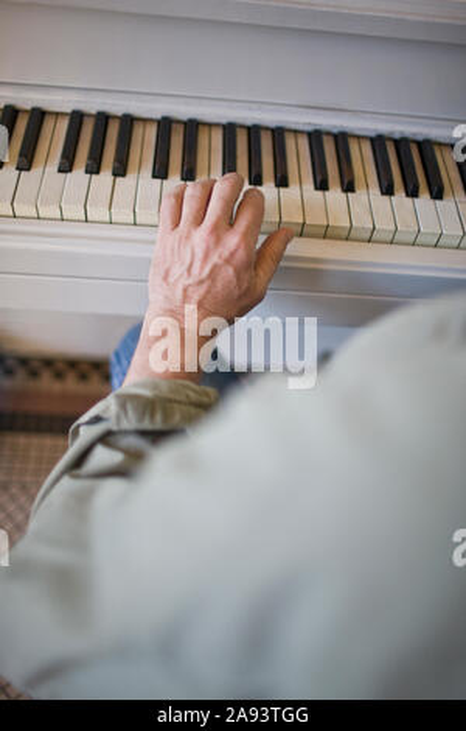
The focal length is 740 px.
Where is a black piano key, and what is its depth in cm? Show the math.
Position in the image: (30, 139)
Opposite edges: (22, 168), (38, 108)
Span in the image = √((38 - 22)² + (168 - 108)²) = 62 px
Actual span ≈ 7.6 cm
Depth = focal length · actual span / span in the image = 740 · 7.6 / 62 = 90.7 cm
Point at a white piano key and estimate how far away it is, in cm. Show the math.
Position in the image: (334, 195)
Opposite edges: (328, 134), (342, 238)
Span in the image = √((342 - 328)² + (238 - 134)²) = 105 px
Actual span ≈ 12.8 cm
Depth = focal length · actual span / span in the image = 740 · 12.8 / 105 = 90.2 cm
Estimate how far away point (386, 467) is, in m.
0.454
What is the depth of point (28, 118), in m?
0.937
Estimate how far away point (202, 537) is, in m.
0.489
